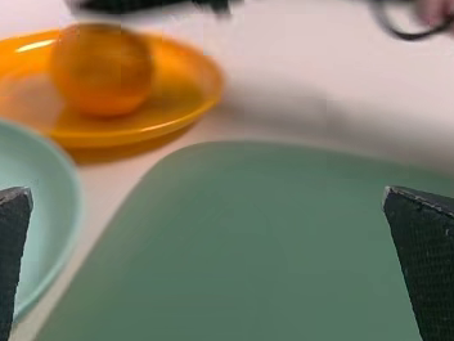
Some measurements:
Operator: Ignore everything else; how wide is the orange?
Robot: 2.7 in.
